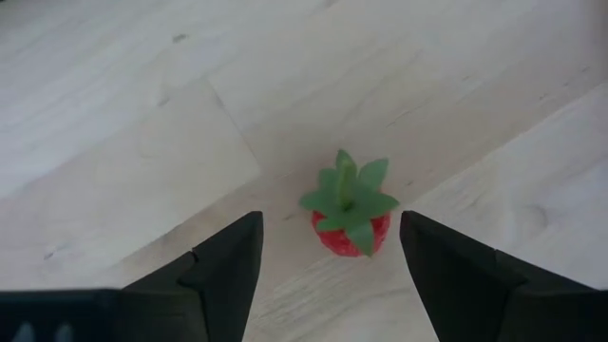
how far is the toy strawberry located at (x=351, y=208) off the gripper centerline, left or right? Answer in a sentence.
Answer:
Relative to the jaws, the side-to-side position of the toy strawberry located at (x=351, y=208) is 0.008 m right.
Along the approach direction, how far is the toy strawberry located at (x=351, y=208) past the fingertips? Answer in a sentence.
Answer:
The along-axis distance from the fingertips to the toy strawberry located at (x=351, y=208) works out to 0.011 m.
